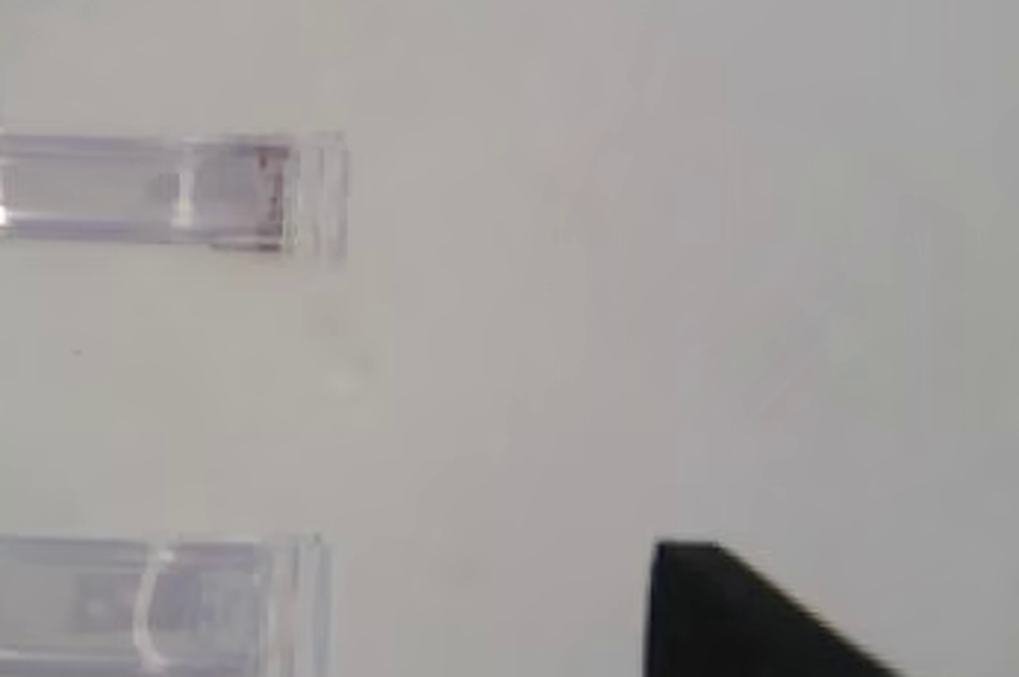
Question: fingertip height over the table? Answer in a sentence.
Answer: The tool tip's height over the table is 22.3 cm.

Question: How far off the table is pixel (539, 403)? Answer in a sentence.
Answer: Measured up from the table, pixel (539, 403) is at 0.0 cm.

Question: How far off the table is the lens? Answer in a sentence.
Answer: The lens's height over the table is 34.2 cm.

